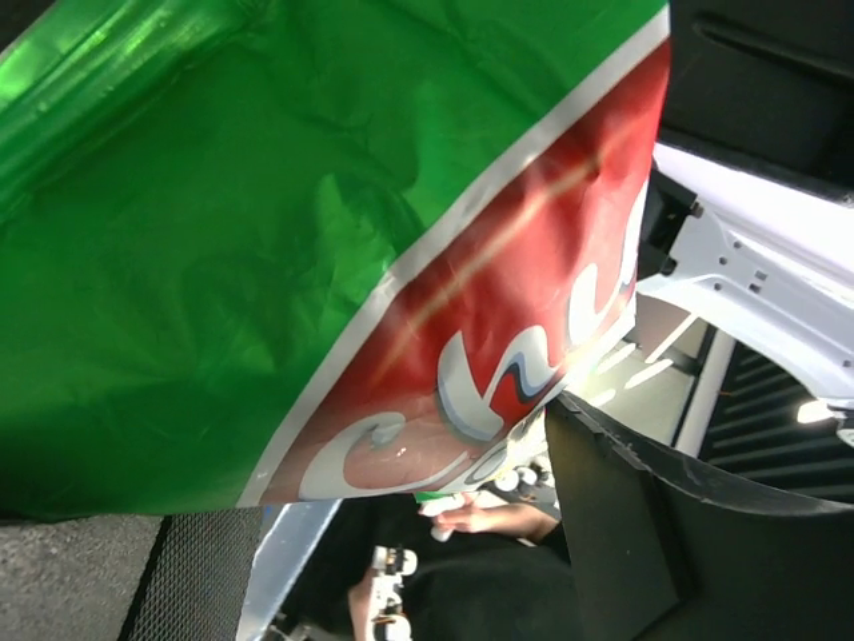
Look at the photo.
the bag at (318, 239) fingertip range: 4 in
